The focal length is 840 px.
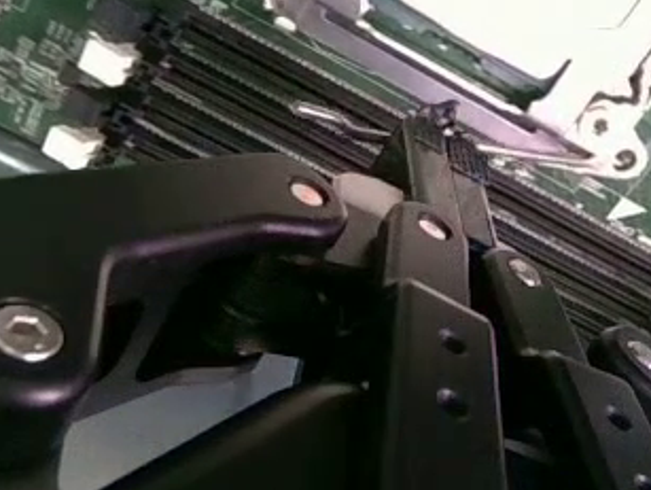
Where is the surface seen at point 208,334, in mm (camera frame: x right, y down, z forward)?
(-15, 11, 110)

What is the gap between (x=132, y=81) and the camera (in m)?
0.167

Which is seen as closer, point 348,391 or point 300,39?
point 348,391

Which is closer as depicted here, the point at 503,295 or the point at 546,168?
the point at 503,295

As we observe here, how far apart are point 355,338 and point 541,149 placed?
9.3 cm

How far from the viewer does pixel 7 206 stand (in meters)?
0.086

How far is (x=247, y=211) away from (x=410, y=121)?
2.41 inches

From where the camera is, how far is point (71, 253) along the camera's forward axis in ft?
0.277

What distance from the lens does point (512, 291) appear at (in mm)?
120

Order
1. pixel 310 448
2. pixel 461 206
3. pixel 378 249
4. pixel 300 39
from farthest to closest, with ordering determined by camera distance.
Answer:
pixel 300 39 → pixel 461 206 → pixel 378 249 → pixel 310 448

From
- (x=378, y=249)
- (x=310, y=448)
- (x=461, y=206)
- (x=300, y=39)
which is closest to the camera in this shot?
(x=310, y=448)

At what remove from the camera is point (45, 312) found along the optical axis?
0.076 metres

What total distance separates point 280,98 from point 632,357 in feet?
0.306

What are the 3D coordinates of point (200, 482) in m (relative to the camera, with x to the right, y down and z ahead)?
(-0.011, 0.020, 0.074)

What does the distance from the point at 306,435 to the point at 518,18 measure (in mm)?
107

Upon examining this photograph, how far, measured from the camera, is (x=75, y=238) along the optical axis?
8.6 cm

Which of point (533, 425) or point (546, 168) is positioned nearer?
point (533, 425)

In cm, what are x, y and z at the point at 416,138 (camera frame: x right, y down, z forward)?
(1.7, -1.9, 15.1)

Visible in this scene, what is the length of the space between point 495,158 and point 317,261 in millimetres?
87

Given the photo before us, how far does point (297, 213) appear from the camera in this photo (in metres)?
0.109

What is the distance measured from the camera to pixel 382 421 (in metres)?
0.081

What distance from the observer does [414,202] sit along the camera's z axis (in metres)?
0.127
